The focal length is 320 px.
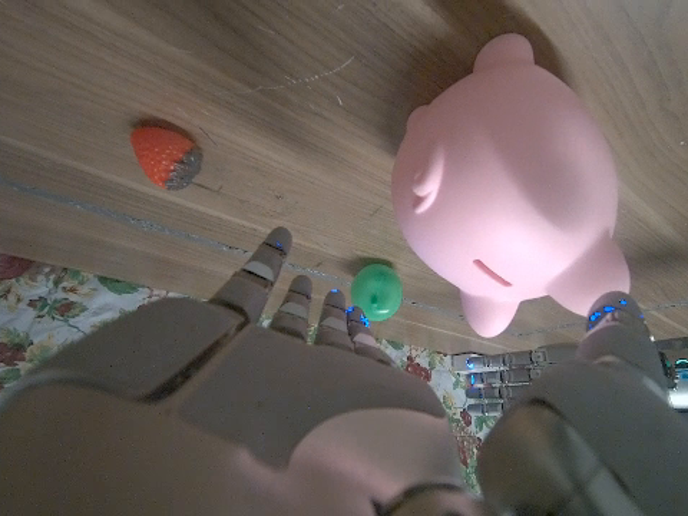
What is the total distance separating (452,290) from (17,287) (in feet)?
2.203

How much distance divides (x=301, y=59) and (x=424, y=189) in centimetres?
11.7

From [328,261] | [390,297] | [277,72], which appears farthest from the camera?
[328,261]

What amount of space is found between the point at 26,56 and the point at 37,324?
468mm

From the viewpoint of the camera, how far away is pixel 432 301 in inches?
21.08

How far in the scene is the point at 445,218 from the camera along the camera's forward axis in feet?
0.497

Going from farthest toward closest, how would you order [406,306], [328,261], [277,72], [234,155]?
[406,306] > [328,261] > [234,155] > [277,72]

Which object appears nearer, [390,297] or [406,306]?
[390,297]

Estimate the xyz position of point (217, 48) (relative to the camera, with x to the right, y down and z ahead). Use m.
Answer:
(-0.074, -0.117, 0.210)

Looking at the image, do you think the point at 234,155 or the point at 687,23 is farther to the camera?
the point at 234,155

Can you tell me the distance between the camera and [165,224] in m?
0.413

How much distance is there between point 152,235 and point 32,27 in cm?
25.2

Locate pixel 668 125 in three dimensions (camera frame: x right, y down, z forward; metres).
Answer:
(0.223, -0.084, 0.195)

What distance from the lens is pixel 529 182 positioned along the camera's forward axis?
13.1 cm

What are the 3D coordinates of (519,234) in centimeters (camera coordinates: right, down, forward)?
(8.1, -1.0, 13.9)

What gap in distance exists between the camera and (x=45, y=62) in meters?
0.241

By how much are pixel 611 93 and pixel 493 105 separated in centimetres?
11.5

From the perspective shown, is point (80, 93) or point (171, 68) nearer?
point (171, 68)

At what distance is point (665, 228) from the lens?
0.286 meters

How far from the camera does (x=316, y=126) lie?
24.9cm

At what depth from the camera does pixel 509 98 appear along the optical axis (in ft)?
0.454

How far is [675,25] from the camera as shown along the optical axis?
0.150 metres
